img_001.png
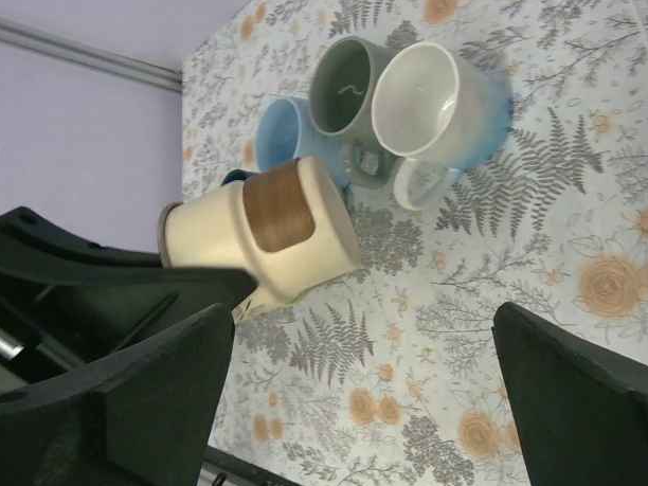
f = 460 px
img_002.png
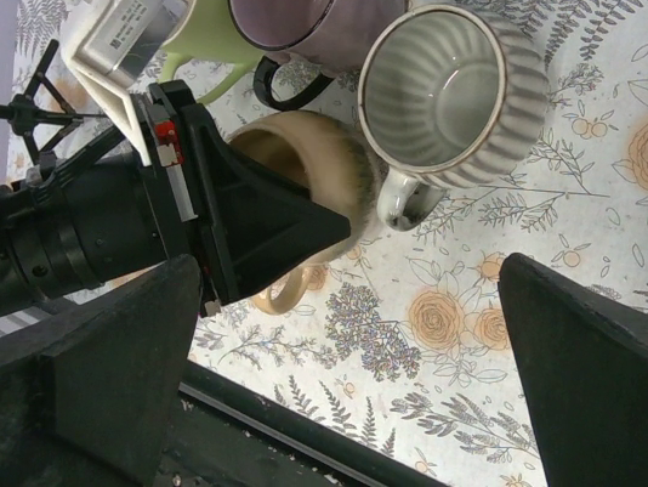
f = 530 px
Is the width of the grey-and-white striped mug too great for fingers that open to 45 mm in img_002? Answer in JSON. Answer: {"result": true}
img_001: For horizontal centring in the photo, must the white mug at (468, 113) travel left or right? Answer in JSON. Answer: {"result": "left"}
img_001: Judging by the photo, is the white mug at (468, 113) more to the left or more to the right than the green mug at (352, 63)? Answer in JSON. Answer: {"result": "right"}
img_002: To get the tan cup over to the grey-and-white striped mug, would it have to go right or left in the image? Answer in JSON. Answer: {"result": "right"}
